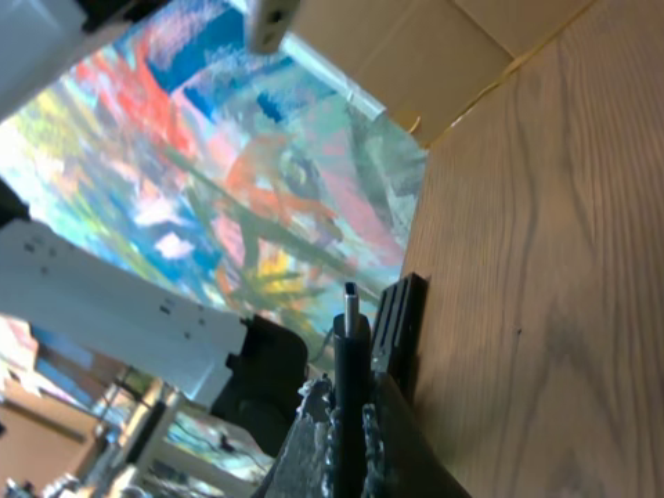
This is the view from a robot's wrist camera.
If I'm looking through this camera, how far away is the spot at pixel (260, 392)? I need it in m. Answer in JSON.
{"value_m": 0.357}
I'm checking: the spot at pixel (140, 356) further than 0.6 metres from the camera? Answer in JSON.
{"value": false}
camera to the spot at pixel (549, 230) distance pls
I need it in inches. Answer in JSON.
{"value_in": 15.7}
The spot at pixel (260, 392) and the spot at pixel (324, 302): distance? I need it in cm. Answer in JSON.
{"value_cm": 93.1}
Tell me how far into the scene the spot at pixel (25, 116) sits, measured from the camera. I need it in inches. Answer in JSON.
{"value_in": 43.2}
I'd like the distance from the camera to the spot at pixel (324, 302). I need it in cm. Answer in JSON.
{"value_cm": 128.6}
